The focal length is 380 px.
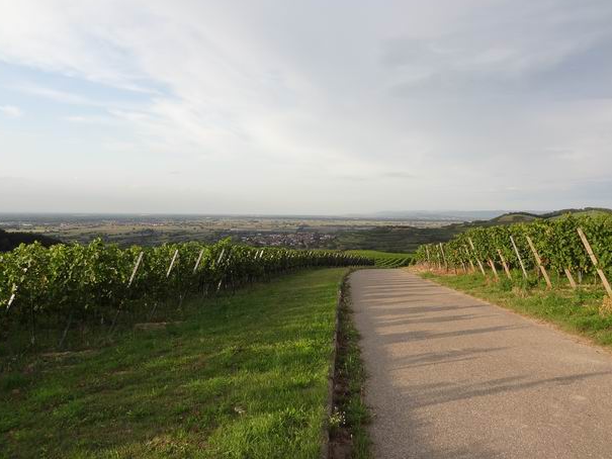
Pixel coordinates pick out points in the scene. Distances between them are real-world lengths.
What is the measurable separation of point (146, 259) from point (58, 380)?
710 centimetres

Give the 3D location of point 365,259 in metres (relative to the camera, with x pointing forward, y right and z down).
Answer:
(75.11, 11.78, 5.96)

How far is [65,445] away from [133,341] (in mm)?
5180

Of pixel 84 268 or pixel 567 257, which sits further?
pixel 567 257

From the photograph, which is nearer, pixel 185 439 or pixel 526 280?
pixel 185 439

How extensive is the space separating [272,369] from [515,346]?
4.98m

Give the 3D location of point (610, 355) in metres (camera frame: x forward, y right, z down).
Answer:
(6.85, 5.57, 2.31)

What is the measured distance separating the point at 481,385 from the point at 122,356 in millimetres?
6714

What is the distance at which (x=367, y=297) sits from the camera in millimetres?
16752

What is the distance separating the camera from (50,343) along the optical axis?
886 centimetres

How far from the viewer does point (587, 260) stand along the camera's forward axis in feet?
46.2

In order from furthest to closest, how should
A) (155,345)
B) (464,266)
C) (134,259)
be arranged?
(464,266)
(134,259)
(155,345)

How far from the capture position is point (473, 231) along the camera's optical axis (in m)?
25.1

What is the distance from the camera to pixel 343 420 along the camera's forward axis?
4.54 m

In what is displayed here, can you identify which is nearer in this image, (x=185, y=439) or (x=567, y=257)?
(x=185, y=439)

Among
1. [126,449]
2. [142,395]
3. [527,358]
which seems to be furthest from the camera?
[527,358]

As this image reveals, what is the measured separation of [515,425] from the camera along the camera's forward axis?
14.2ft

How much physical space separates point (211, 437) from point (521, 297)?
12.1 meters

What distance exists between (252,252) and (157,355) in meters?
18.5

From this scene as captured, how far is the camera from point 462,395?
17.2 ft

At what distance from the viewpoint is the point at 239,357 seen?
7232 mm

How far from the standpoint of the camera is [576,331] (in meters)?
8.53

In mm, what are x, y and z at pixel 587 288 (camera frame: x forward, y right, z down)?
(13238, 9906, 2099)
